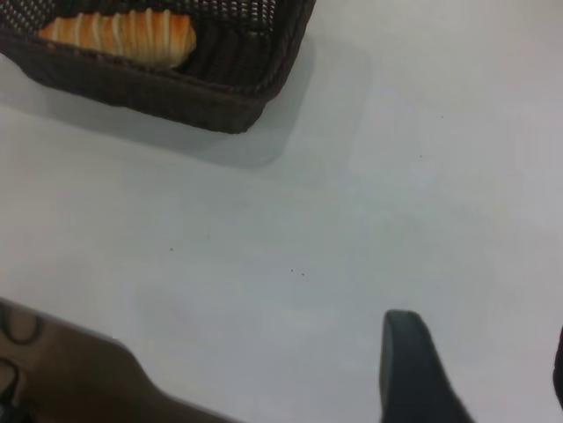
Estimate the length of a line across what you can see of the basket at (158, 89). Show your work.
Physical size ≈ 25.1 cm
Opposite edges: (19, 66), (291, 66)
Size in pixels = 291 - 19 = 272 px
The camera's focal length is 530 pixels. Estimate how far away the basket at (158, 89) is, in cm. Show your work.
Distance = focal length * physical size / size in pixels = 530 * 25.1 / 272 = 48.9 cm
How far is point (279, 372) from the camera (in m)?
0.421
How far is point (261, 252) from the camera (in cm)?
47.2
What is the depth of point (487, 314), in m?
0.454
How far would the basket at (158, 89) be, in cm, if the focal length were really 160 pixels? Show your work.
Distance = focal length * physical size / size in pixels = 160 * 25.1 / 272 = 14.8 cm
